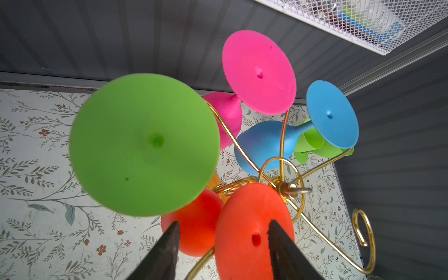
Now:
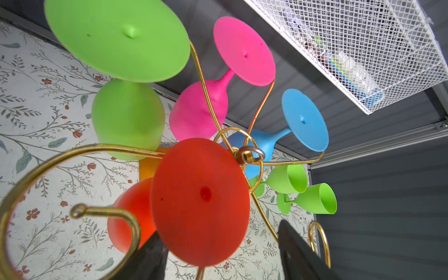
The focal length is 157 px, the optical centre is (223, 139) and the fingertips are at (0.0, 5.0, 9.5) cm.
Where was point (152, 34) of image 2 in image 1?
[175, 126]
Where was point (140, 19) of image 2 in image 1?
[156, 113]
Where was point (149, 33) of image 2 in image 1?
[172, 126]
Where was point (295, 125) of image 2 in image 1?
[321, 125]
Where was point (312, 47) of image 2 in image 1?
[320, 9]
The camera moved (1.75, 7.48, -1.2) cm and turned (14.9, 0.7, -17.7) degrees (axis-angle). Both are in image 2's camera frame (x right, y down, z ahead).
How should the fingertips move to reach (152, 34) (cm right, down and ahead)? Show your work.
Match in image 1: (175, 126)
Lens distortion: small
With the camera's turn undone = (175, 126) rotated by (-14.9, -0.7, 17.7) degrees = (173, 152)
Parallax in y = 152 - 34 = 118 px
Pixels from centre = 152 - 139 = 13 px
Depth = (focal length * move down - pixels from centre * move ahead) / parallax = (157 * 7.48 - 13 * (-1.2)) / 118 = (1174.36 - (-15.6)) / 118 = 1189.96 / 118 = 10.1 cm
Right of the camera ~ -4.6 cm
Down from the camera ~ -6.3 cm
Offset = (right, down, depth) - fingertips = (-4.6, -6.3, 10.1) - (0.0, 5.0, 9.5) = (-4.6, -11.3, 0.6) cm
If I closed now, would that point be between the fingertips? no
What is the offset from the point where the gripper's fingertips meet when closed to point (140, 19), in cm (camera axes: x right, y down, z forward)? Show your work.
Match in image 1: (156, 113)
Lens distortion: small
With the camera's turn undone = (156, 113) rotated by (-14.9, -0.7, 17.7) degrees = (160, 134)
Parallax in y = 134 - 19 = 115 px
Pixels from centre = 134 - 139 = -5 px
Depth = (focal length * move down - pixels from centre * move ahead) / parallax = (157 * 7.48 - (-5) * (-1.2)) / 115 = (1174.36 - 6) / 115 = 1168.36 / 115 = 10.2 cm
Right of the camera ~ -5.5 cm
Down from the camera ~ -7.4 cm
Offset = (right, down, depth) - fingertips = (-5.5, -7.4, 10.2) - (0.0, 5.0, 9.5) = (-5.5, -12.4, 0.7) cm
If I closed now, would that point be between the fingertips? no
